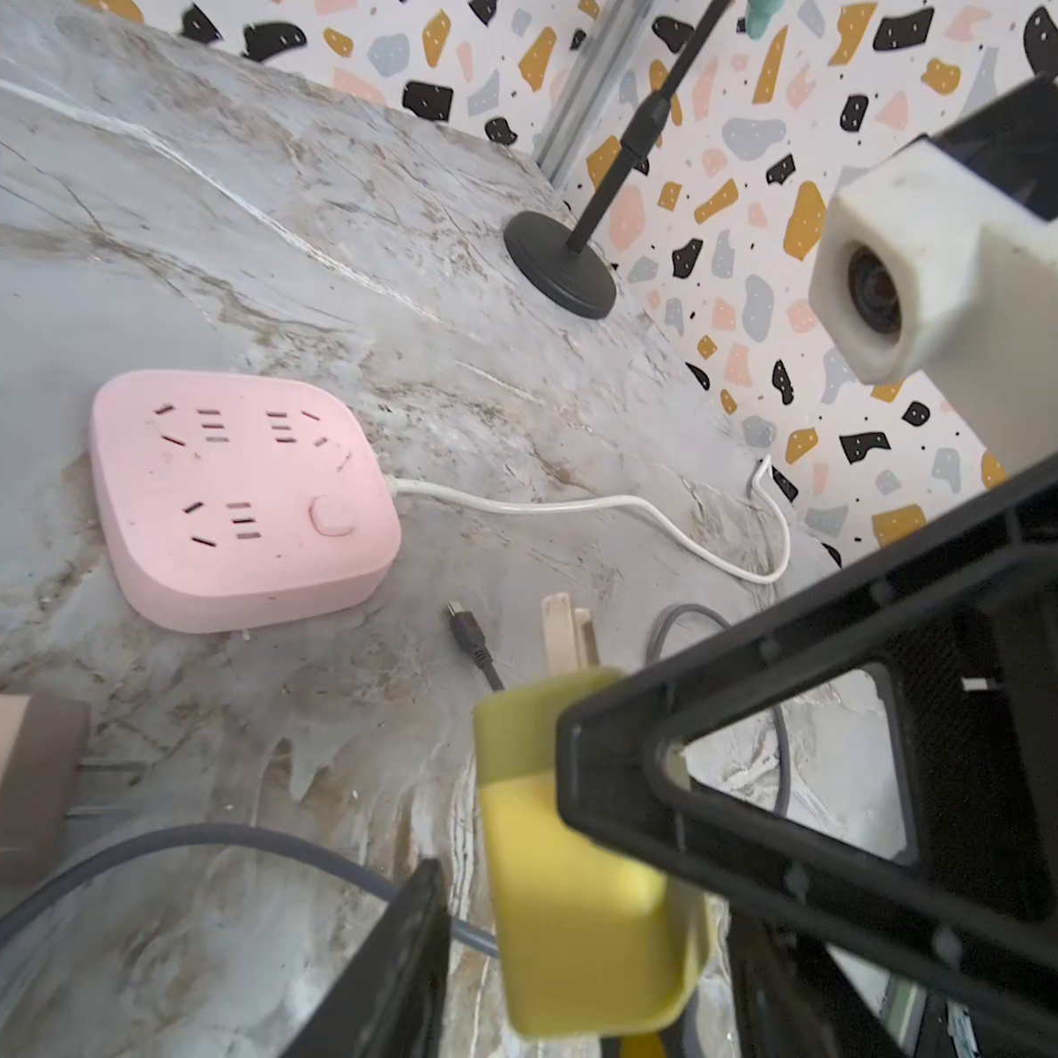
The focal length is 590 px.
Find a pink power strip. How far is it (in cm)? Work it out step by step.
Location: (252, 531)
Edge pixels: (225, 373), (267, 624)
Span in the image = √((267 − 225)² + (624 − 373)²) = 254 px
Real span ≈ 9.9 cm
Depth = focal length × real span / span in the image = 590 × 9.9 / 254 = 23.0 cm
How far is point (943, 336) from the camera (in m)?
0.115
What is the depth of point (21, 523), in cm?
20.1
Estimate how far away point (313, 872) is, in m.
0.195
